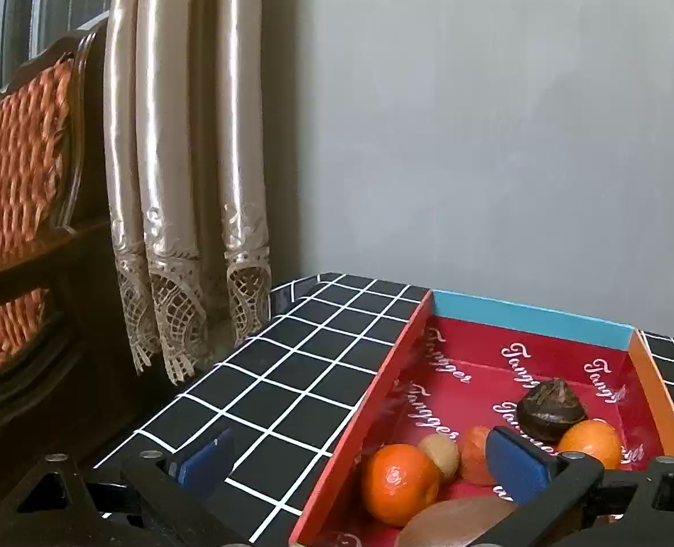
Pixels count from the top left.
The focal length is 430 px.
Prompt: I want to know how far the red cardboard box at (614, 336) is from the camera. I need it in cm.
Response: approx. 27.2 centimetres

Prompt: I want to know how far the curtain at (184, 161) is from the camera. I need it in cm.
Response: approx. 47.8 centimetres

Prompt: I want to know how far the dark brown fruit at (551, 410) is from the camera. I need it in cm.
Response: approx. 22.9 centimetres

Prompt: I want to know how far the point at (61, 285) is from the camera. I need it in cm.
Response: approx. 53.9 centimetres

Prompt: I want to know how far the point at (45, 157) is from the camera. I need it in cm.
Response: approx. 54.8 centimetres

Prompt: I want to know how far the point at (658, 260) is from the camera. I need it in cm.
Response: approx. 38.7 centimetres

